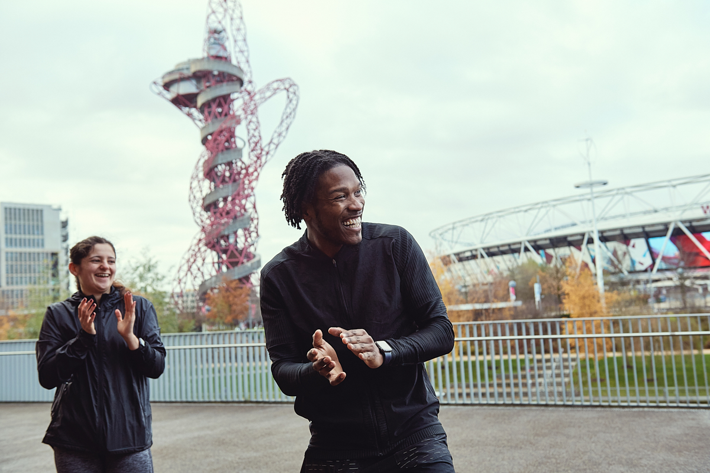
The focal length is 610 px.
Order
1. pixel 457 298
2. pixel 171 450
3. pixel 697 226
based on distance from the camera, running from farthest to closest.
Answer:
pixel 697 226 > pixel 457 298 > pixel 171 450

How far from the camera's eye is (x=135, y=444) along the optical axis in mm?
2895

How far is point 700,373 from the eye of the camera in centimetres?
1767

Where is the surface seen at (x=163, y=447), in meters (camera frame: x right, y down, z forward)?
(-2.06, 2.27, 6.57)

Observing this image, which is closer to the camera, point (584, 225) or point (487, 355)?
point (487, 355)

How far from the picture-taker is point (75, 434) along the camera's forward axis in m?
2.84

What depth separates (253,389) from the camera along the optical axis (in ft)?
30.5

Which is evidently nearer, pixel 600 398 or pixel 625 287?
pixel 600 398

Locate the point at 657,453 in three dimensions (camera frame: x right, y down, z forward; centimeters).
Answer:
(265, 190, 537)

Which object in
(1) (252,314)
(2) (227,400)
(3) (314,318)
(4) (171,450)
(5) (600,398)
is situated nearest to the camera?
(3) (314,318)

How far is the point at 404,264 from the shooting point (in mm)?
1939

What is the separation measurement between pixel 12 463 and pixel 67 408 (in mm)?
4155

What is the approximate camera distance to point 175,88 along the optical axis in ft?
152

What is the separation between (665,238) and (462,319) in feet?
91.4

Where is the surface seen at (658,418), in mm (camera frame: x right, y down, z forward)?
(3413, 2050, 6871)

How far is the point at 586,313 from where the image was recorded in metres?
26.9

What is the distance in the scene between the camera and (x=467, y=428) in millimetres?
6793

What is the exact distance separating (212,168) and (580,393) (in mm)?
36584

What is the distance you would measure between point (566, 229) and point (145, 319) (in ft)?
171

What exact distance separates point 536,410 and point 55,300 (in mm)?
22821

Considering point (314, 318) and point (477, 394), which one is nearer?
point (314, 318)

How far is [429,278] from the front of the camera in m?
1.97

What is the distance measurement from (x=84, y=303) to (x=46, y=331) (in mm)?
347
